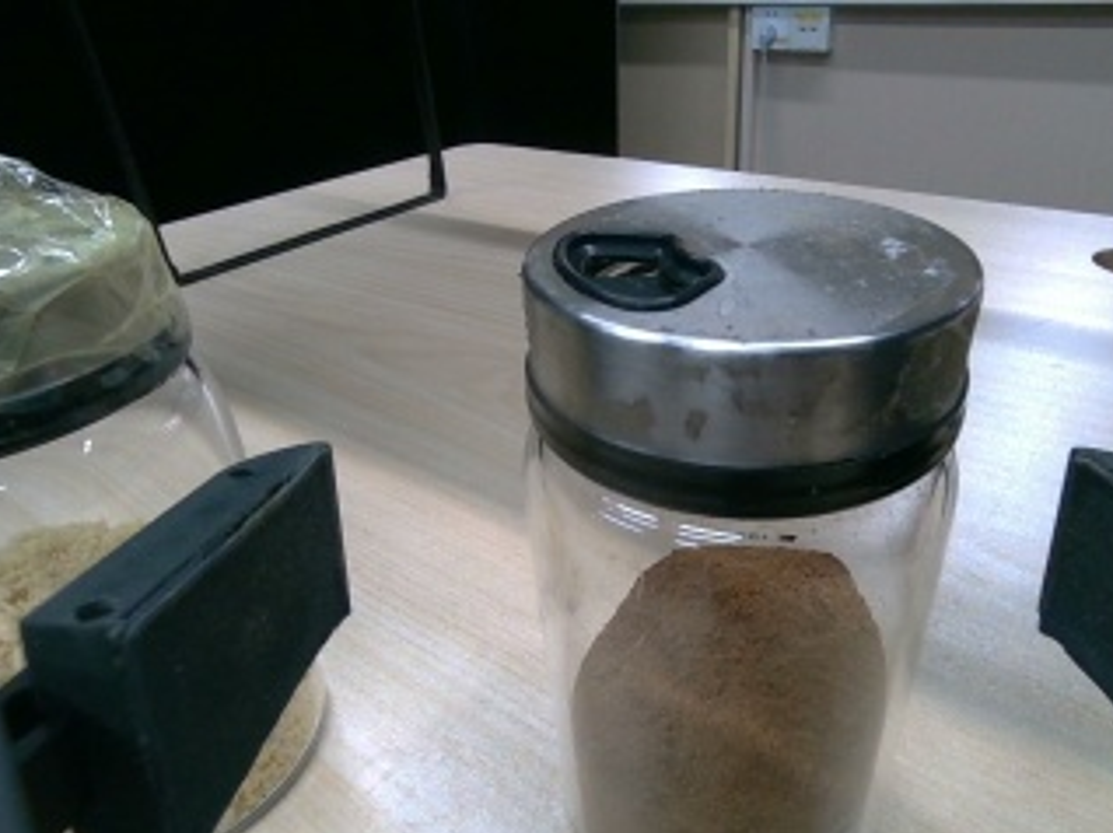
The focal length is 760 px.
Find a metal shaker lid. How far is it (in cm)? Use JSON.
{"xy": [750, 316], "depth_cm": 7.7}
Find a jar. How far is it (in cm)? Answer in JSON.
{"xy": [54, 418], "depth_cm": 10.0}
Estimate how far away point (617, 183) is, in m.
0.558
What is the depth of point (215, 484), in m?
0.078
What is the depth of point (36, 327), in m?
0.096
